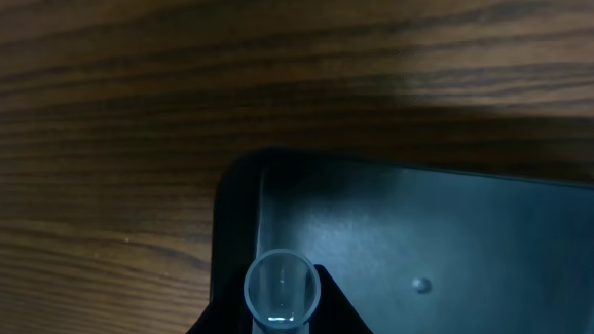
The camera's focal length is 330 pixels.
Q1. how far away is the point at 346,209 from the camera in this shot
A1. around 0.155m

Q2. How distant is the point at 91,284 from the point at 439,147?
A2. around 0.190m

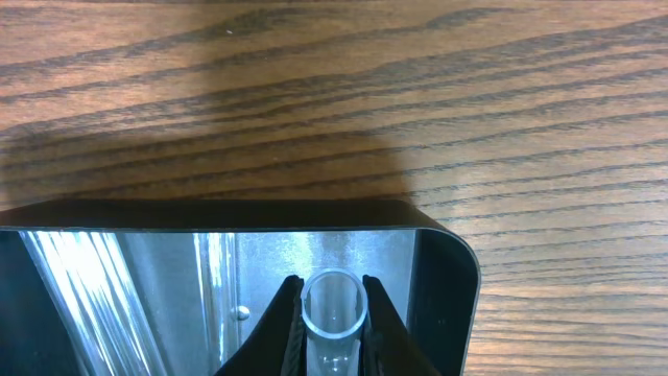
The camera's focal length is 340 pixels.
Q3. how far away is the point at 47,352 from the camera in this shot
A3. around 0.148m

Q4. How distant is the point at 268,106 from the point at 119,328?
A4. around 0.128m

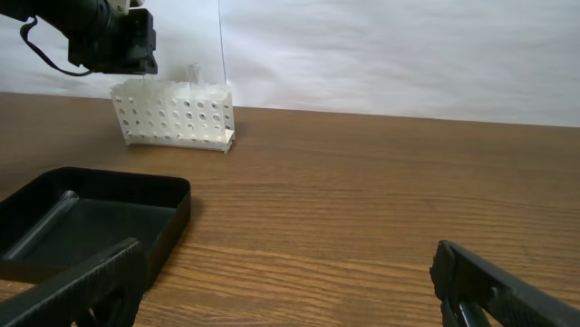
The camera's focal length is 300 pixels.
Q5. how far away is the tray at pixel 172,222 from the camera in this shot
A5. around 0.293m

Q6. How distant is the tray at pixel 172,222 from the point at 170,237?
A6. around 0.018m

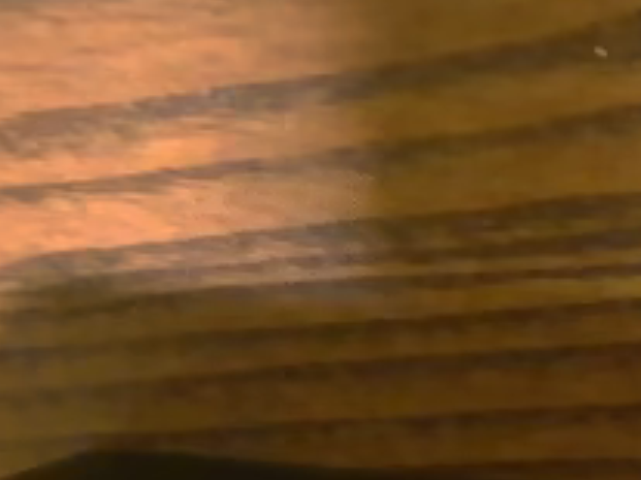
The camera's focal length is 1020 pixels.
Q7. how far away is the point at 143,82 from the camera in this shot
A7. around 0.170m

Q8. How distant is the point at 413,75 from the point at 209,243?
A8. around 0.042m

